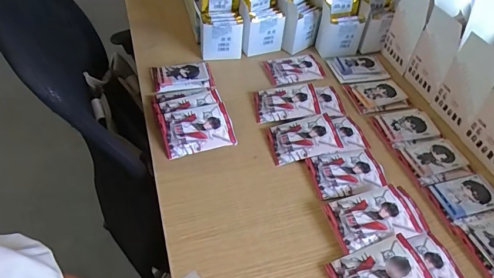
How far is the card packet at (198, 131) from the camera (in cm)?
56.0
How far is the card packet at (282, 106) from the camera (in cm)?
62.1
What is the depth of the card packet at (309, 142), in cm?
56.4
